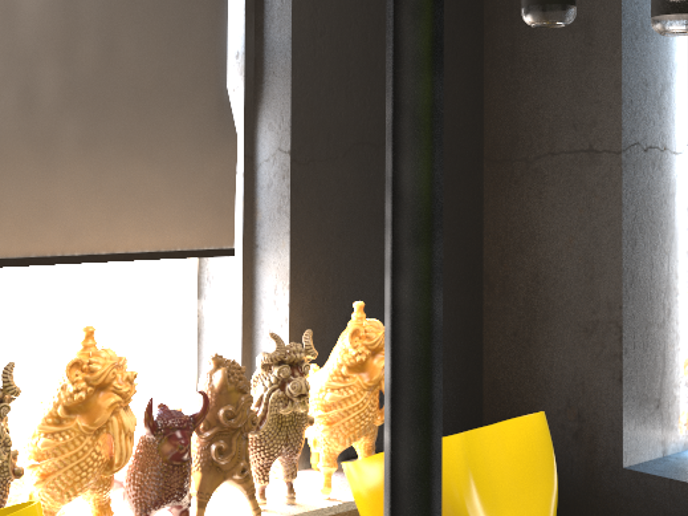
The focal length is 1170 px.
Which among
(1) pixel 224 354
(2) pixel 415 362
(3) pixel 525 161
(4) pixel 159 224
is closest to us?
(2) pixel 415 362

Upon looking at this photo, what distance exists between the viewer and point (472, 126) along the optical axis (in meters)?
5.02

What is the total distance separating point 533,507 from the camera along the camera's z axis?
3597 millimetres

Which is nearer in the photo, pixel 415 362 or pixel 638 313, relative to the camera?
pixel 415 362

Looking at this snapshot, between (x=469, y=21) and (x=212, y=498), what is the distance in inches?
89.3

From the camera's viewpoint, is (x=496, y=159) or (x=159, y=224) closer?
(x=159, y=224)

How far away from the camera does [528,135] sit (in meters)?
4.90

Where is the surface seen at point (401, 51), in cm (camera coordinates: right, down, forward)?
(1, -4, 23)

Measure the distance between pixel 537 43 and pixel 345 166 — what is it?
101cm

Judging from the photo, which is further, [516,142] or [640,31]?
[516,142]

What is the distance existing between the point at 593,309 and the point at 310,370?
1223 mm

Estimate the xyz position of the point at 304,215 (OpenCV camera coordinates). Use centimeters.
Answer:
(-15, -16, 437)

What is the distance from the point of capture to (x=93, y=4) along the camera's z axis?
3935 mm

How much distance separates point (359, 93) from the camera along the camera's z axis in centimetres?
454

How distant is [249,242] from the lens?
176 inches

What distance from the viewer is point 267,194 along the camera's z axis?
4414mm

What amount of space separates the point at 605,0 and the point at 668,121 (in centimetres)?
58

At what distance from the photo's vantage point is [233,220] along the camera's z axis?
4.42 meters

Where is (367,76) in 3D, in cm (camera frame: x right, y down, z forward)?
(9, -71, 456)

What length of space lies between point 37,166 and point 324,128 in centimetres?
113

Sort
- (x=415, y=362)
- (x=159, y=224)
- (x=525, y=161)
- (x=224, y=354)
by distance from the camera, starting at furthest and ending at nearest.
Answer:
(x=525, y=161) > (x=224, y=354) > (x=159, y=224) > (x=415, y=362)

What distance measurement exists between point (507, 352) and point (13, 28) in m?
2.47

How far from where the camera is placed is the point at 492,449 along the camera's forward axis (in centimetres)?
358
